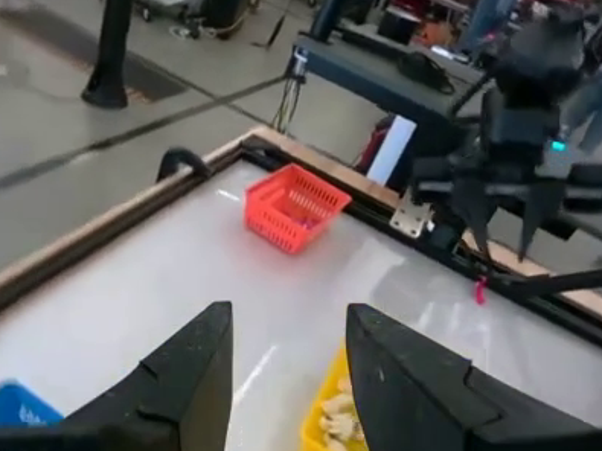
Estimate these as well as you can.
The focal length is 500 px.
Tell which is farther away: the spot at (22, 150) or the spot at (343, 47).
spot at (22, 150)
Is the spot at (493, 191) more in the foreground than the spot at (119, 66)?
yes
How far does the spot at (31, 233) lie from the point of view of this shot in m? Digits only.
1.73
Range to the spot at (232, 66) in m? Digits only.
4.22
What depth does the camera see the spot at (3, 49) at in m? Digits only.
2.92
